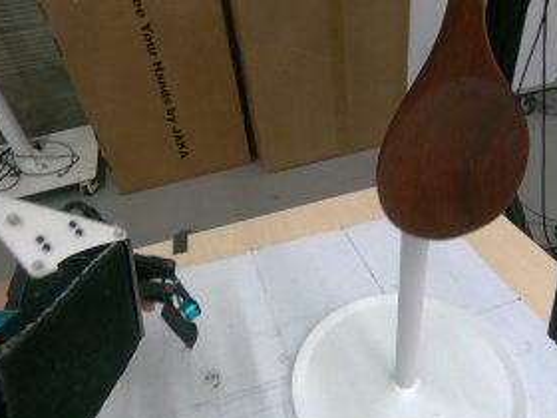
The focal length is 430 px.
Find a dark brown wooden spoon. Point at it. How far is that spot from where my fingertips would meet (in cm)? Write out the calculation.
Where the fingertips would meet: pixel (332, 263), depth ≈ 11.2 cm
Dark brown wooden spoon: pixel (452, 164), depth ≈ 20.0 cm
Ahead = object depth - fingertip depth = 20.0 - 11.2 = 8.8 cm
Right of the fingertips ≈ 6.3 cm
Down from the fingertips ≈ -4.1 cm
Distance = √(ahead² + right² + down²) = √(8.8² + 6.3² + (-4.1)²) = 11.6 cm
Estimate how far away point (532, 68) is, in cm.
205.5
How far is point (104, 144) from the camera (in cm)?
178.1
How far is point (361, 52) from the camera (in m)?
1.777
